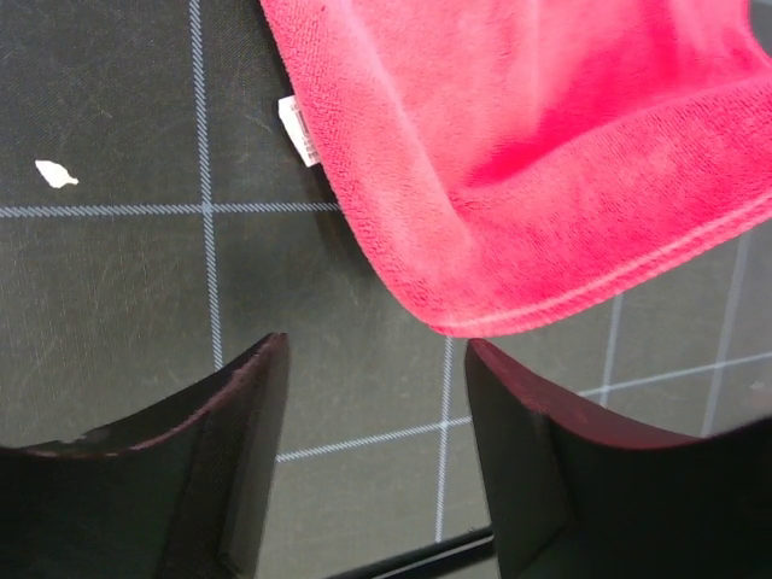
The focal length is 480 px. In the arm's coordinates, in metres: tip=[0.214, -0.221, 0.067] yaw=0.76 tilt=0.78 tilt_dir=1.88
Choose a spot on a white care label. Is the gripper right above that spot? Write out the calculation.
White care label: pixel (291, 115)
Going straight down, the gripper lands at: (325, 312)
Error right in the picture ≈ -0.013 m
Error up in the picture ≈ 0.078 m
Picture right, in the arm's axes = (cos(yaw), sin(yaw)) = (cos(0.76), sin(0.76)) = (0.725, 0.689)
Picture up, in the arm's axes = (-sin(yaw), cos(yaw)) = (-0.689, 0.725)
Move = error right × picture right + error up × picture up = -0.013 × (0.725, 0.689) + 0.078 × (-0.689, 0.725) = (-0.063, 0.048) m
Goal = tip + move = (0.214, -0.221) + (-0.063, 0.048) = (0.151, -0.173) m
Length of the move = √((-0.063)² + 0.048²) = 0.079 m
Lined up (within 0.02 m)? 0.079 ≥ 0.02, so no
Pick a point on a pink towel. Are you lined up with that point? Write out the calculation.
Pink towel: pixel (528, 156)
Going straight down, the gripper lands at: (325, 312)
Error right in the picture ≈ 0.092 m
Error up in the picture ≈ 0.066 m
Picture right, in the arm's axes = (cos(yaw), sin(yaw)) = (cos(0.76), sin(0.76)) = (0.725, 0.689)
Picture up, in the arm's axes = (-sin(yaw), cos(yaw)) = (-0.689, 0.725)
Move = error right × picture right + error up × picture up = 0.092 × (0.725, 0.689) + 0.066 × (-0.689, 0.725) = (0.021, 0.111) m
Goal = tip + move = (0.214, -0.221) + (0.021, 0.111) = (0.235, -0.110) m
Length of the move = √(0.021² + 0.111²) = 0.113 m
Lined up (within 0.02 m)? 0.113 ≥ 0.02, so no
